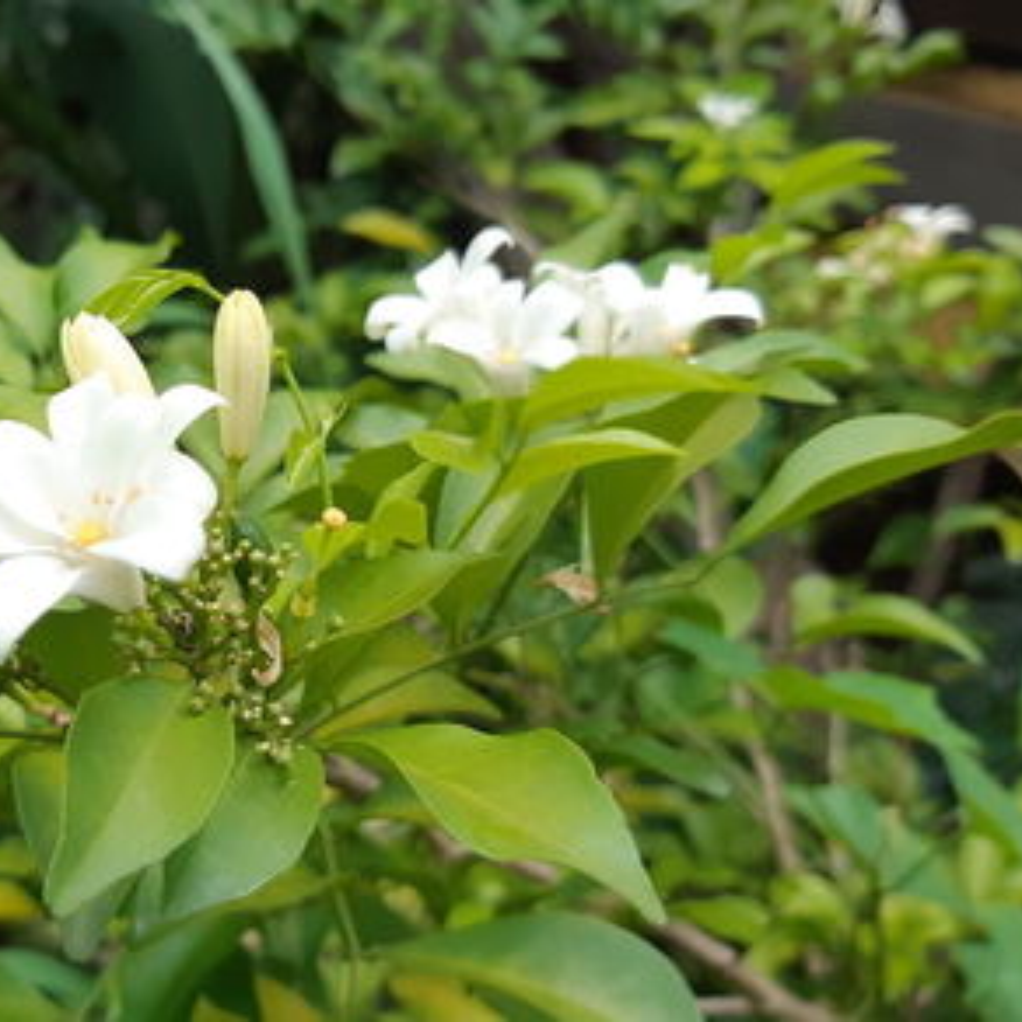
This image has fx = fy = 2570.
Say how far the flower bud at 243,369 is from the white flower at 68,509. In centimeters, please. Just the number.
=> 4.8
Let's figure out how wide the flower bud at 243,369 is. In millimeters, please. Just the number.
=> 9
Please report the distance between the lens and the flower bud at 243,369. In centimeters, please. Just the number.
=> 39.4
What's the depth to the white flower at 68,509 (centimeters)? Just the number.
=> 36.0
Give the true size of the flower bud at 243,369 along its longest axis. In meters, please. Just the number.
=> 0.026
